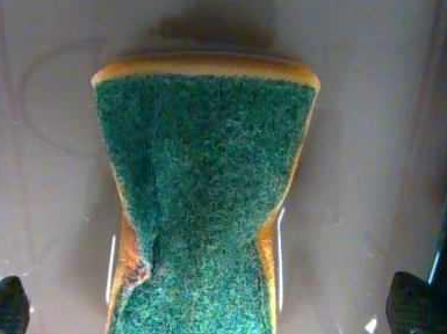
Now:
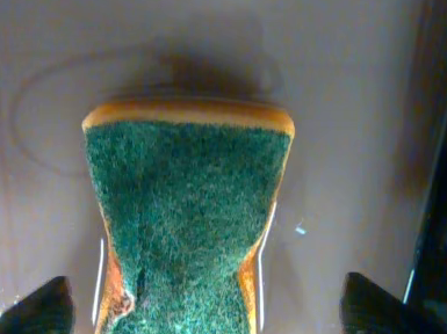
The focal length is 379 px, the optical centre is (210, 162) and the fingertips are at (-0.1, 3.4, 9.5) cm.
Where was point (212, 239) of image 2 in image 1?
[231, 200]
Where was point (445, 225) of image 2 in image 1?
out of view
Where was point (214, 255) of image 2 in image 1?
[233, 219]
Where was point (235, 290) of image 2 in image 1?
[254, 257]
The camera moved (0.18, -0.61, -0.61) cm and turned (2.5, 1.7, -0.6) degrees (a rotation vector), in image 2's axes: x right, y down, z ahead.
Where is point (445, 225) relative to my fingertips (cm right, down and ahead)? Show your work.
Same point in image 1: out of view, so can't triangulate
Estimated depth: about 11.7 cm
Right of the camera: about 7.4 cm
Down from the camera: about 2.0 cm
Offset = (right, down, depth) - fingertips = (7.4, 2.0, 11.7) - (-0.1, 3.4, 9.5) = (7.5, -1.4, 2.2) cm
Would the fingertips close on that exact spot? no
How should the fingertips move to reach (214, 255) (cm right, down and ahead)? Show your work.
Same point in image 1: (233, 219)
Lens distortion: small
Corrected for the turn = (233, 219) rotated by (-2.5, -1.7, 0.6) degrees = (221, 236)
Shift in y = 236 - 255 = -19 px
Pixels from centre = 236 - 162 = 74 px
Depth = (focal length * move down - pixels from centre * move ahead) / shift = (379 * (-0.61) - 74 * (-0.61)) / (-19) = (-231.19 - (-45.14)) / (-19) = -186.05 / (-19) = 9.8 cm
Right of the camera = (x - centre x) * depth / focal length = (214 - 210) * 9.8 / 379 = 0.1 cm
Down from the camera = (y - centre y) * depth / focal length = (255 - 162) * 9.8 / 379 = 2.4 cm
Offset = (right, down, depth) - fingertips = (0.1, 2.4, 9.8) - (-0.1, 3.4, 9.5) = (0.2, -1.0, 0.3) cm
Would the fingertips close on that exact spot? maybe
